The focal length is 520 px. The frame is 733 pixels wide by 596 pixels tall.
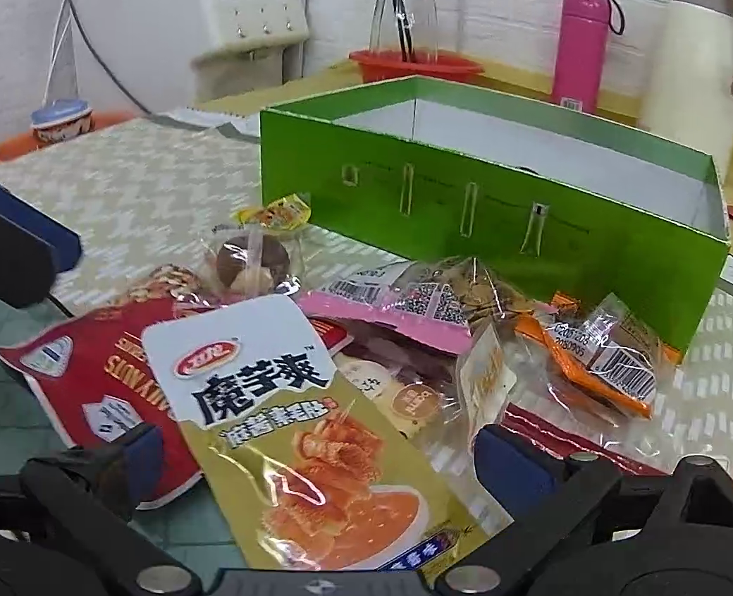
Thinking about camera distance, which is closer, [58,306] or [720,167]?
[58,306]

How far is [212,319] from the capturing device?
7.88 inches

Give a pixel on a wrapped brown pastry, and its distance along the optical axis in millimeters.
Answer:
(251, 263), 229 millimeters

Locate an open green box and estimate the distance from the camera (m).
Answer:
(490, 192), 0.253 m

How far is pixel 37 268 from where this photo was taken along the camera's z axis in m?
0.112

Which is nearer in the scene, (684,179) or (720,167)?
(684,179)

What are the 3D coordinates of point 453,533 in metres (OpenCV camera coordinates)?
(0.026, 0.067, 0.138)

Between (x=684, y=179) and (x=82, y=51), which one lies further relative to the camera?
(x=82, y=51)

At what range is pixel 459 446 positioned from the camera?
0.614ft

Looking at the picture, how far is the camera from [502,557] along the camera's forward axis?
0.206 feet

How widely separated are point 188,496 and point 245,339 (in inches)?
2.48

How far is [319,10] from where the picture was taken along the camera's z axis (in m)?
0.831

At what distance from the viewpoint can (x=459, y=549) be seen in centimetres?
13.4

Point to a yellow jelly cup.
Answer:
[280,214]

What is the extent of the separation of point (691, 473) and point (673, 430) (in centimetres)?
13.7

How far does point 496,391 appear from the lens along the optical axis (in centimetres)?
19.1

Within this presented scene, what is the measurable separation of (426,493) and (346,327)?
3.22 inches

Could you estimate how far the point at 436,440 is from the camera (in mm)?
185

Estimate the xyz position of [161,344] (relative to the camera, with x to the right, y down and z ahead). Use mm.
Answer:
(-78, 18, 190)

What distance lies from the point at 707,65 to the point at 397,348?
1.755 feet
